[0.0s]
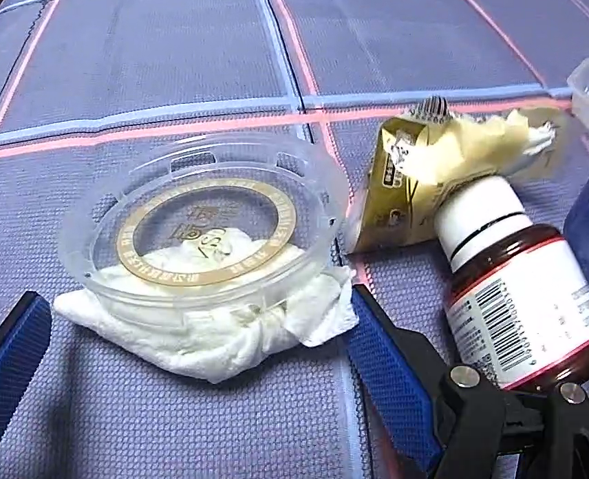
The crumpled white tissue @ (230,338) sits 10.8 centimetres from the camera.
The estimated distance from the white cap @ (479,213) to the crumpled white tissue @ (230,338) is 8.0 centimetres.
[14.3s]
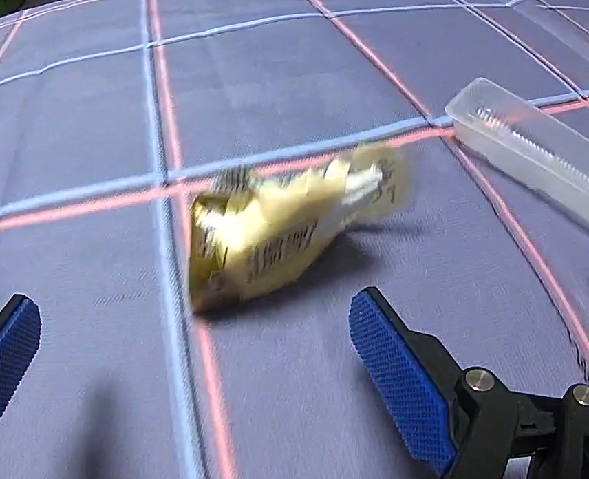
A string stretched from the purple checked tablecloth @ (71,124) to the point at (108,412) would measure 18.3 centimetres.
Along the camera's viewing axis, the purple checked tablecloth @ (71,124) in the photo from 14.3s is 23.0 centimetres out.
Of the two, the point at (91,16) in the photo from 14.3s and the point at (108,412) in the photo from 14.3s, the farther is the point at (91,16) in the photo from 14.3s.
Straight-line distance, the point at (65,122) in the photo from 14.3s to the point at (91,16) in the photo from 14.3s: 19.3 centimetres.
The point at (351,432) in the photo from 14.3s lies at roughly 13.2 centimetres from the camera.
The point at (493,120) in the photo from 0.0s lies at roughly 11.5 centimetres from the camera.
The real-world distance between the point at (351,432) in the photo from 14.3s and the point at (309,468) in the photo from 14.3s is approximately 1.8 centimetres.
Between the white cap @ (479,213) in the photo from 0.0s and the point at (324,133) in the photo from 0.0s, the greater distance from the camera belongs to the point at (324,133) in the photo from 0.0s.
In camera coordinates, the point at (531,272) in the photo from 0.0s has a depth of 10.0 centimetres.
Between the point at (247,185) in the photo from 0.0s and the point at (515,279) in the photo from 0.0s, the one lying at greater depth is the point at (247,185) in the photo from 0.0s.
